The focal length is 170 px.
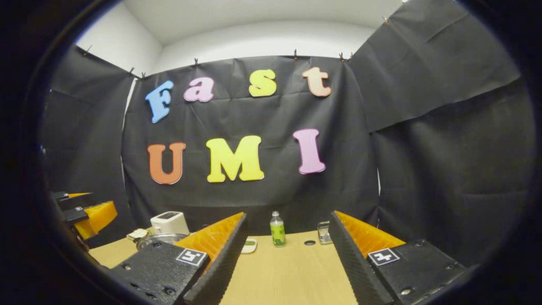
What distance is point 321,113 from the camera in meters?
1.06

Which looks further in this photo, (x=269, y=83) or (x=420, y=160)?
(x=269, y=83)

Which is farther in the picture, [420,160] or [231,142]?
[231,142]

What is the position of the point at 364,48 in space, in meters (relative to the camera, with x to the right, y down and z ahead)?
(0.651, -0.859, 0.837)

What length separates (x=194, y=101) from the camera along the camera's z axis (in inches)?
43.12

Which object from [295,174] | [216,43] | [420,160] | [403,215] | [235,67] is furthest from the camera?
[216,43]

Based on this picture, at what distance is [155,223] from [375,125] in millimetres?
1381

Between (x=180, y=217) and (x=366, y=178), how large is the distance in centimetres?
116.5

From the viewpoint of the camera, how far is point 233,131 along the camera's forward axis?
1093 millimetres

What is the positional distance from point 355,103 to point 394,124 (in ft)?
1.29

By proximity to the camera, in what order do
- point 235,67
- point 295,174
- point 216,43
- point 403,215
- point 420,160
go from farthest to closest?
point 216,43 → point 235,67 → point 295,174 → point 403,215 → point 420,160

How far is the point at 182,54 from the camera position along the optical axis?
1.38 meters

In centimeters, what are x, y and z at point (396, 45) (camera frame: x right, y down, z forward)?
(67.1, -67.4, 53.0)

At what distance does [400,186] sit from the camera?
26.97 inches

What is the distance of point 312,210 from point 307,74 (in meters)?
1.10

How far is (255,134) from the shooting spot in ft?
3.58

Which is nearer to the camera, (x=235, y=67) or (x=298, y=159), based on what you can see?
(x=298, y=159)

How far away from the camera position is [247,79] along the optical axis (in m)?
1.16

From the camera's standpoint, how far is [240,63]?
1180 millimetres

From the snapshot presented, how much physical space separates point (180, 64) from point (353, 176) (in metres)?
1.94

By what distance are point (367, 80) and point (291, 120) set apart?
63.7cm

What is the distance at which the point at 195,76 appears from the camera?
1.14m

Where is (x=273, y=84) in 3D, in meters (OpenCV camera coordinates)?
(0.013, -0.567, 1.141)
